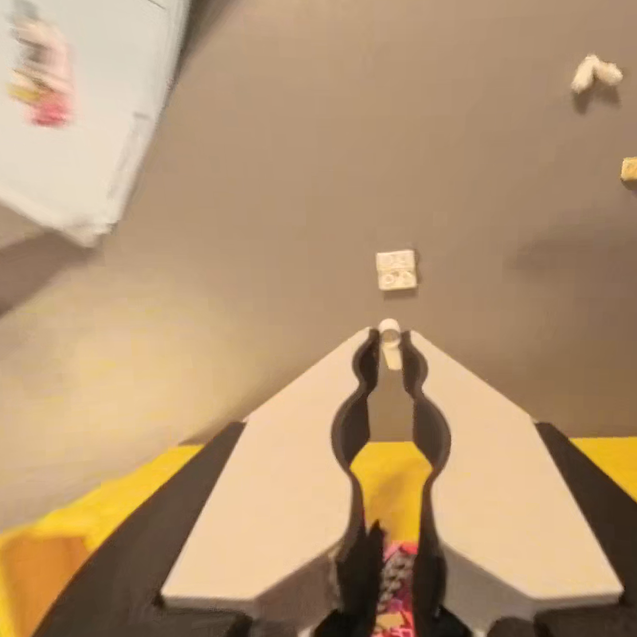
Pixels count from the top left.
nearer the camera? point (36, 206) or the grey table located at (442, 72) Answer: The grey table located at (442, 72).
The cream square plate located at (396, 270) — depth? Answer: 22 cm.
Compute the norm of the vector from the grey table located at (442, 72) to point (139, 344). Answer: 19 cm.
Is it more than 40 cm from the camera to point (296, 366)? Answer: No.
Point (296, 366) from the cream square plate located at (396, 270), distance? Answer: 7 cm.
